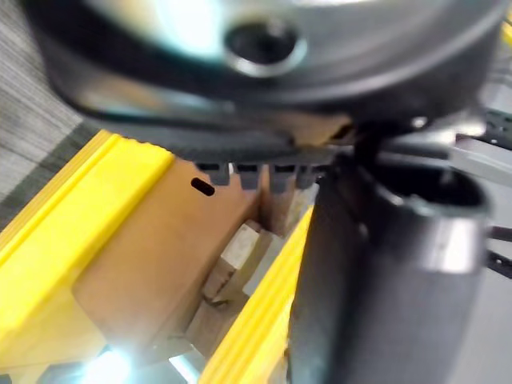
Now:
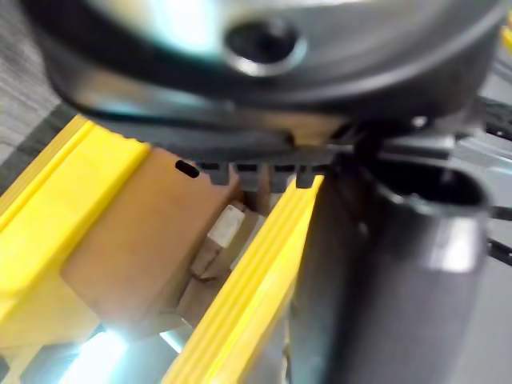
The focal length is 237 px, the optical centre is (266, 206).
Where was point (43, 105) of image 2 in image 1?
[66, 123]
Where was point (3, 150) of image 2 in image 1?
[26, 166]
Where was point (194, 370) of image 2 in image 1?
out of view
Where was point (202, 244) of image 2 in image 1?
[215, 265]
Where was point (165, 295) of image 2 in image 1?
[174, 318]
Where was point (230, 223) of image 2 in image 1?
[244, 244]
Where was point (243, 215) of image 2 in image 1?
[258, 235]
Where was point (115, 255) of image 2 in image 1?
[127, 273]
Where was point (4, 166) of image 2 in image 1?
[25, 181]
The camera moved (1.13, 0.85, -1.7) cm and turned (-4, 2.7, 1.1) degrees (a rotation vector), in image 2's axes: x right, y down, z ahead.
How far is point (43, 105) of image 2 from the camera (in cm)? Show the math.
In image 1: (66, 123)
Lens distortion: small
With the camera's turn undone = (66, 123) rotated by (4, -2.7, -1.1) degrees = (38, 104)
Shift in x = 38 - 43 = -5 px, too small to triangulate
Estimated depth ≈ 61.4 cm
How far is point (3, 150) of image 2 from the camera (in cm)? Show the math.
In image 1: (26, 166)
Lens distortion: too large to triangulate
Estimated depth ≈ 58.9 cm
